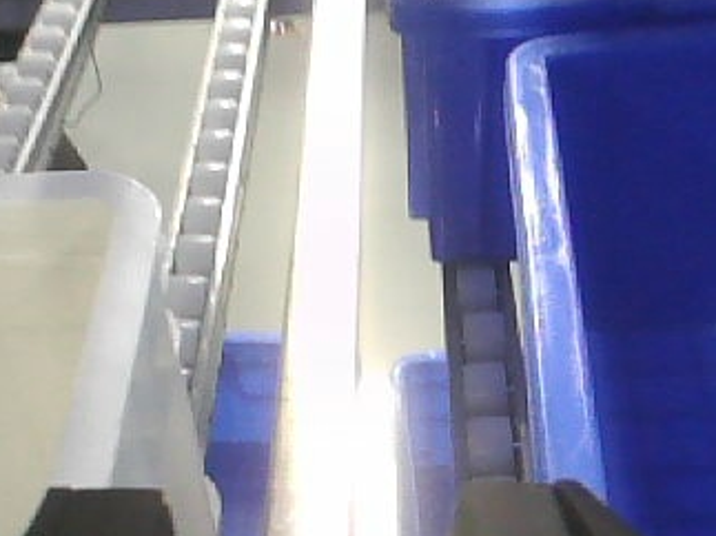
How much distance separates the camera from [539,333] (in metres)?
0.354

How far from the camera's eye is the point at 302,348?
531mm

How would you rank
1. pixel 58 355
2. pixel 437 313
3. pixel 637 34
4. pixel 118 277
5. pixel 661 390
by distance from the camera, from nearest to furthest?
pixel 118 277, pixel 58 355, pixel 637 34, pixel 661 390, pixel 437 313

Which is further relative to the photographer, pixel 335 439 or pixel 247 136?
pixel 247 136

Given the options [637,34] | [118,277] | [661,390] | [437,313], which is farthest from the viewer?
[437,313]

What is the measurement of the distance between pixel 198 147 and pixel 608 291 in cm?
26.7

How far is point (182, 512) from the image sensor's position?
1.128 ft

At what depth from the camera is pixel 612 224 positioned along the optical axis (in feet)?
1.793

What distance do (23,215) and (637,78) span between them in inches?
11.24

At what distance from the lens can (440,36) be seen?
54.9cm

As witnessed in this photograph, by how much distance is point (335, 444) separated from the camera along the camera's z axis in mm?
493

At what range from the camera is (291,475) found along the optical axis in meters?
0.483

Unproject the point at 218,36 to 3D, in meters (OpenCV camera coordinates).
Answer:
(-0.102, -0.170, 0.799)

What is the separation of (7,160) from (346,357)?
0.290 metres

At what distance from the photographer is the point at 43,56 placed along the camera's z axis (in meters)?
0.794

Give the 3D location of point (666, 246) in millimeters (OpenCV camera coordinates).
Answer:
(153, -11, 556)

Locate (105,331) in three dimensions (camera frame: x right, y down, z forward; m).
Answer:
(-0.068, 0.017, 0.292)

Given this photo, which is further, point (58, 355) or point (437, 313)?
point (437, 313)

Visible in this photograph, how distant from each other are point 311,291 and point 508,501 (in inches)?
17.58

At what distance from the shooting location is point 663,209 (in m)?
0.540

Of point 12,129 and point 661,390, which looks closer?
point 661,390

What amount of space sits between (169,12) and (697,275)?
530 millimetres

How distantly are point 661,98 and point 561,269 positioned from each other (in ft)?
0.504
